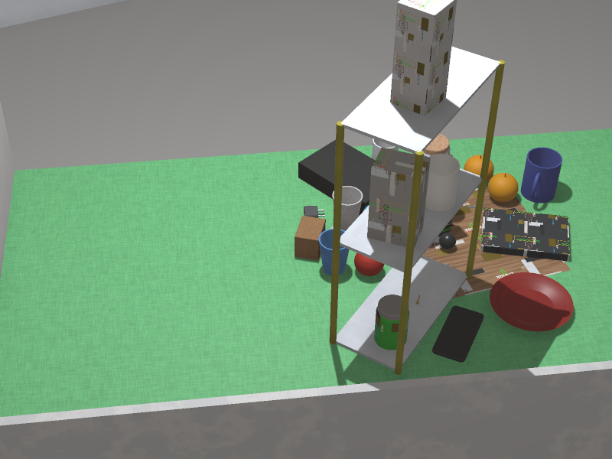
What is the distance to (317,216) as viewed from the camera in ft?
8.31

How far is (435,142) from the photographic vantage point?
259.3cm

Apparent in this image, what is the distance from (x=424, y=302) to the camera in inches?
91.87

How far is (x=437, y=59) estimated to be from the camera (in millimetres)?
1837

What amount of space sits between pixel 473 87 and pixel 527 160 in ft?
2.12

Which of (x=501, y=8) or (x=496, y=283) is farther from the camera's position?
(x=501, y=8)

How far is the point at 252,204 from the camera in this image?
8.502ft

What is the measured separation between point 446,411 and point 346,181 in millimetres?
714

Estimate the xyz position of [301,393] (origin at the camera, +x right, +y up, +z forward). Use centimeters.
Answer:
(-0.8, -31.1, 200.1)

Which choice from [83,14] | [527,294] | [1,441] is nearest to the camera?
[1,441]

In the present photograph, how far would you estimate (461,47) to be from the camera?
15.037ft

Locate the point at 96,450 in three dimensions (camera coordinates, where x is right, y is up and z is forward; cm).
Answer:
(-40.2, -42.4, 202.3)

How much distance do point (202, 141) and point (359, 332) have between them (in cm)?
194.6

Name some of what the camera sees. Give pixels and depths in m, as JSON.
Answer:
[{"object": "ball", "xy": [447, 241], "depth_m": 2.447}, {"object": "box", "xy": [309, 237], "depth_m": 2.407}]

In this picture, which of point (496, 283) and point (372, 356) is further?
point (496, 283)

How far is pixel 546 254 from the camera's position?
2443 mm

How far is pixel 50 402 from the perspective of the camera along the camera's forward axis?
6.971 feet

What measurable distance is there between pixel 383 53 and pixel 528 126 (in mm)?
758
